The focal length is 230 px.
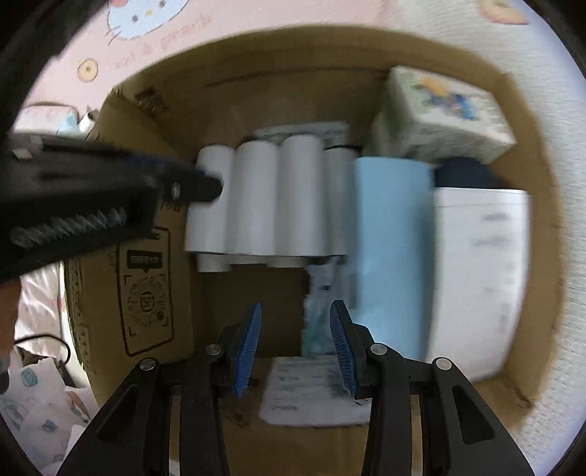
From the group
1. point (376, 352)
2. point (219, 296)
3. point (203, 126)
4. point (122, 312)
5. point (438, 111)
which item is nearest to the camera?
point (376, 352)

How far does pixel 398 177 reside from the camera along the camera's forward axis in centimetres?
11.9

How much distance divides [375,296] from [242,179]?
145mm

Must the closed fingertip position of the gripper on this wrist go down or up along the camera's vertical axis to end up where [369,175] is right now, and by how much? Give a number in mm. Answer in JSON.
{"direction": "up", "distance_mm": 79}

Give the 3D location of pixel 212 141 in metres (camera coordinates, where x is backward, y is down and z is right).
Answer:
(-0.197, -0.106, -0.081)

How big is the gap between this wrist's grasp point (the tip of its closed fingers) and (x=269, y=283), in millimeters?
124

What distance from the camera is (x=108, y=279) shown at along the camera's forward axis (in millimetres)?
115

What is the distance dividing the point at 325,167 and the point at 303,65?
3.67 inches

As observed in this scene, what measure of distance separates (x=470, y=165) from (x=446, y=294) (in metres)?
0.090

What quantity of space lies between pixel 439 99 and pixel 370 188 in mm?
75

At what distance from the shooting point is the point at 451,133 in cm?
9.8

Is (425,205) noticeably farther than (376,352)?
Yes

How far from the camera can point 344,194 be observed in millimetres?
186

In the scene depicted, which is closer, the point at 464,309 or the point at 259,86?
the point at 464,309

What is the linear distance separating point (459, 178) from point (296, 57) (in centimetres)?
13.6

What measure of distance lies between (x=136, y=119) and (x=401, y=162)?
0.665ft

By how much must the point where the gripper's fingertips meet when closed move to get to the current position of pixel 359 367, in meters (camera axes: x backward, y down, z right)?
(0.064, 0.003, 0.020)

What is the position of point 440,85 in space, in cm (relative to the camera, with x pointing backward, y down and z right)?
(-8.8, -9.8, 8.7)

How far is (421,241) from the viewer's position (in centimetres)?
11.5

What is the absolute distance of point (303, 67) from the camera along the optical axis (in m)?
0.125

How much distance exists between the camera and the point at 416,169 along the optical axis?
11.7cm

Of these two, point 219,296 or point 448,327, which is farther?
point 219,296

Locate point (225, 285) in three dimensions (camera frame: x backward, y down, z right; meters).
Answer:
(-0.253, 0.043, -0.081)

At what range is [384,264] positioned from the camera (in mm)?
118

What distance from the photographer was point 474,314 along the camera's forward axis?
9.6cm

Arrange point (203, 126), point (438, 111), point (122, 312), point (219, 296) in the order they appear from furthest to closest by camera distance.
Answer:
1. point (219, 296)
2. point (203, 126)
3. point (122, 312)
4. point (438, 111)

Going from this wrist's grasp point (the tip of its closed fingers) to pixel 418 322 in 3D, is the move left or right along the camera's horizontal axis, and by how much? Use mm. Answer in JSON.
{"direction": "right", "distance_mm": 70}
